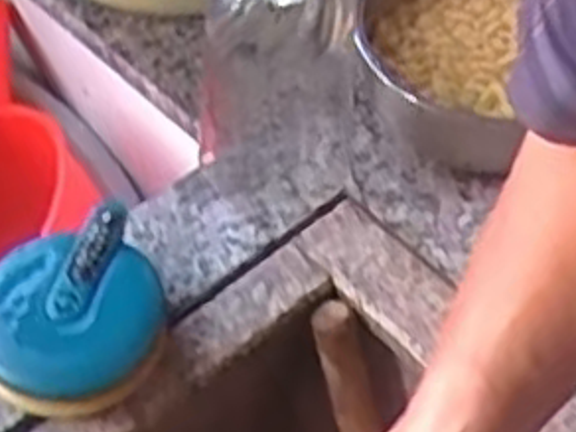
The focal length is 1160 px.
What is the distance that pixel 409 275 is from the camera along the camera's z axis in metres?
0.58

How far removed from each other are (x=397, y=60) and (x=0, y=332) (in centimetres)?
25.3

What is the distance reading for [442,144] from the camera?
0.63 meters

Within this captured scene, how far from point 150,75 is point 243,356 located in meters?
0.19

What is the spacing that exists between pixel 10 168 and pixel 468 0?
0.33 meters

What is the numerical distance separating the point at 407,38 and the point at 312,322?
173mm

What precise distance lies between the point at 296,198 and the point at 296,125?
45 mm

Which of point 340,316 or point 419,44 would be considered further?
point 419,44

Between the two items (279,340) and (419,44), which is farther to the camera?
(419,44)

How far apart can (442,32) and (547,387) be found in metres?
0.27

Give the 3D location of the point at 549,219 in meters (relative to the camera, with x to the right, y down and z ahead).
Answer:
(0.096, 0.001, 0.425)

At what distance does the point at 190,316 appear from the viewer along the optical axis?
1.853ft

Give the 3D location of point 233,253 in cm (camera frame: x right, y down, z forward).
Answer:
(-2.7, 1.9, 58.9)

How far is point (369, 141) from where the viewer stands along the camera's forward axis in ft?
2.09

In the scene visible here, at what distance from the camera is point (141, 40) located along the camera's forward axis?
2.245ft

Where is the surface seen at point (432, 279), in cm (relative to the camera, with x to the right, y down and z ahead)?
(7.2, 3.1, 58.1)

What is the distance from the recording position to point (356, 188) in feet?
2.02

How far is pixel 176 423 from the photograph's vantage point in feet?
1.82

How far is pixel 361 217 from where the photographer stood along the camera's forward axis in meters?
0.60

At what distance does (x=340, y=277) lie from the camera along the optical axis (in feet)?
1.91
